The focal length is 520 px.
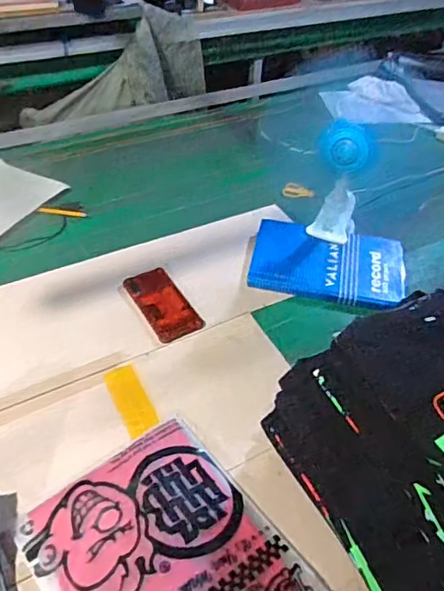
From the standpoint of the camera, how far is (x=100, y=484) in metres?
0.675

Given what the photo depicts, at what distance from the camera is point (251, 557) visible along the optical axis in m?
0.613

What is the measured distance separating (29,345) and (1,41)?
1.331 metres

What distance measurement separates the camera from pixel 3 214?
1.066 meters

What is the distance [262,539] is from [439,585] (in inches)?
7.49

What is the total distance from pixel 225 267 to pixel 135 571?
0.523 m

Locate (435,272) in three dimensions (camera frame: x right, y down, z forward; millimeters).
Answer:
(406, -44, 991)

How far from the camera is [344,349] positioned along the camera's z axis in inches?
23.23

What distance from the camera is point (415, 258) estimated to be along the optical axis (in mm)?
1031

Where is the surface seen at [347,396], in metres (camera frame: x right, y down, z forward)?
(0.139, 0.111, 0.589)

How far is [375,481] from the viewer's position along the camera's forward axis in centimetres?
57.5

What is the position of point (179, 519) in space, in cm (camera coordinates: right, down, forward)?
(-5.0, 26.1, 63.5)

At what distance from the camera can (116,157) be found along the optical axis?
3.965 ft

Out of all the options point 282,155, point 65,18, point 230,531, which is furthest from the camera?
point 65,18

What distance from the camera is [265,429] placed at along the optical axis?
2.404ft

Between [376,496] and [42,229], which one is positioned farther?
[42,229]

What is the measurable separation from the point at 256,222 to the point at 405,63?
916mm

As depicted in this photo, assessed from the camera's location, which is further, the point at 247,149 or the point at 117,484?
the point at 247,149

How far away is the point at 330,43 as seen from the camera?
2241 mm

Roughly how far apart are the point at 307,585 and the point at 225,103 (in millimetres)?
1367

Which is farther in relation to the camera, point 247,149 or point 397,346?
point 247,149

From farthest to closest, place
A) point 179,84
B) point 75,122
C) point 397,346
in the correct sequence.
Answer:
point 179,84 > point 75,122 > point 397,346

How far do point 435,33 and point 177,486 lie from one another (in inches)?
93.93
